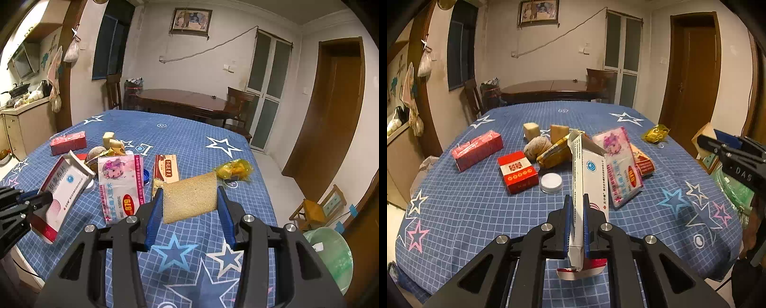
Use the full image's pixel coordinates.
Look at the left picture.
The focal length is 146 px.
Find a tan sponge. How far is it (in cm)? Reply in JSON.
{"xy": [190, 198], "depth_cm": 11.5}
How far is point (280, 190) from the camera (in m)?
1.538
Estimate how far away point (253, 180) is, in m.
0.385
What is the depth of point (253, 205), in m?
0.302
